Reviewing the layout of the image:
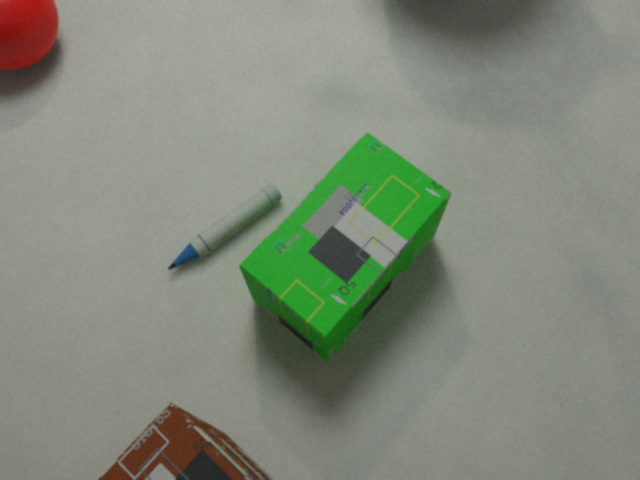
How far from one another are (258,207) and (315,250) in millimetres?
97

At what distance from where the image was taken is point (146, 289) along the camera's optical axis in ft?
1.523

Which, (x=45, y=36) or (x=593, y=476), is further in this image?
(x=45, y=36)

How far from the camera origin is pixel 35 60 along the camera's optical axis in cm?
51.8

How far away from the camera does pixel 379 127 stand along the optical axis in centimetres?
51.0

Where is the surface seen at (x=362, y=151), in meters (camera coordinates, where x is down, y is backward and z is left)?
(-0.057, -0.415, -0.027)

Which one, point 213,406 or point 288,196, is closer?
point 213,406

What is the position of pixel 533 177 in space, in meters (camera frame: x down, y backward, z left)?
(-0.048, -0.492, -0.164)

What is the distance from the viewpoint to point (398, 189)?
404 millimetres

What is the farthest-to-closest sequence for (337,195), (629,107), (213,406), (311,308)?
(629,107)
(213,406)
(337,195)
(311,308)

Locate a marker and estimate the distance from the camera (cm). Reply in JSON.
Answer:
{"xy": [228, 225], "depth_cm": 46.6}

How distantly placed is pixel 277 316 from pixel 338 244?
0.252ft

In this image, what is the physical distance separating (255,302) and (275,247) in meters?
0.080

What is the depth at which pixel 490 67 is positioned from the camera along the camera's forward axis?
0.529 m

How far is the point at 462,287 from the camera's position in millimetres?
460

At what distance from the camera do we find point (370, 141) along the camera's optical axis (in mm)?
417

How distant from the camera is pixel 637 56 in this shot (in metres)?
0.531

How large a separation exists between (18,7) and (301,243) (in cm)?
29.1
